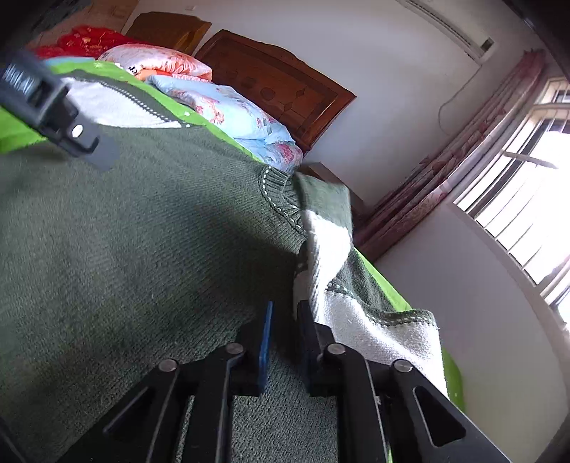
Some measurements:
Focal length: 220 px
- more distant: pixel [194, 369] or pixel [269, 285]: pixel [269, 285]
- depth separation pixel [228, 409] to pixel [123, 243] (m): 0.072
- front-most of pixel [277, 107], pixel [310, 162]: pixel [277, 107]
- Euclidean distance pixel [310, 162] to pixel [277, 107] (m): 0.526
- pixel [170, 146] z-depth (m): 0.213
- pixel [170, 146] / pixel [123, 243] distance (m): 0.149
